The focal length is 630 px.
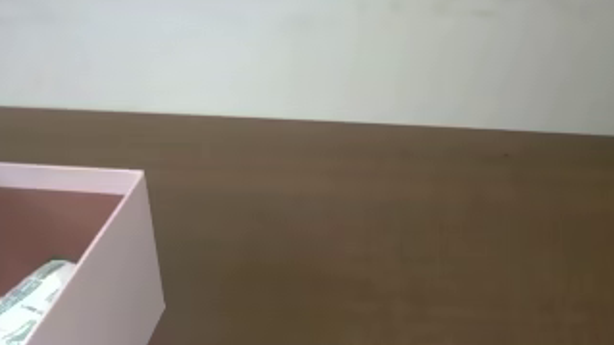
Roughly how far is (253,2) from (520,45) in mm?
252

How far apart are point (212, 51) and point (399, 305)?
34.1 centimetres

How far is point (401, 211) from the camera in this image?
479 millimetres

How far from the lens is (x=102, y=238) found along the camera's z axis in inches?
11.10

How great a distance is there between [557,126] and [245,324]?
1.302 ft

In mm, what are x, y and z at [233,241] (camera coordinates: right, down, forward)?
(-51, 49, 442)

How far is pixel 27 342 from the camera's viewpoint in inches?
8.61

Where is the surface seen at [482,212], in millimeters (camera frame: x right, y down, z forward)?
(136, 31, 475)

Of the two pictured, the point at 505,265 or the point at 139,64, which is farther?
the point at 139,64

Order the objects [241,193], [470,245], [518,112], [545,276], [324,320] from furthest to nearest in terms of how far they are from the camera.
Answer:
[518,112]
[241,193]
[470,245]
[545,276]
[324,320]

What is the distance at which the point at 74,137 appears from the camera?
0.60m

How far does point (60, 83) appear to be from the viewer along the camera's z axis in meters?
0.65

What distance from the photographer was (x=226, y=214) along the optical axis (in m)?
0.47

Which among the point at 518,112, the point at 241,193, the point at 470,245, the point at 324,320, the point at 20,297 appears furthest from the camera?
the point at 518,112

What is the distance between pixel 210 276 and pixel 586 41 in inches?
15.88

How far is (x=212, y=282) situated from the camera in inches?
15.81

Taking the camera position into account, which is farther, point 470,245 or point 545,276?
point 470,245

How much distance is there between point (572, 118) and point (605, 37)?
82mm

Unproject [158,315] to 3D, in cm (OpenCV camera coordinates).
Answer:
(-8.7, 8.5, 37.2)

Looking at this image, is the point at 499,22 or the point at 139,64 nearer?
the point at 499,22

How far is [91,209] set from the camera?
1.127 ft

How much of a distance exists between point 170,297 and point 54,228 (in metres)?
0.08

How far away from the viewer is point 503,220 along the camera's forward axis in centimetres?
46.7
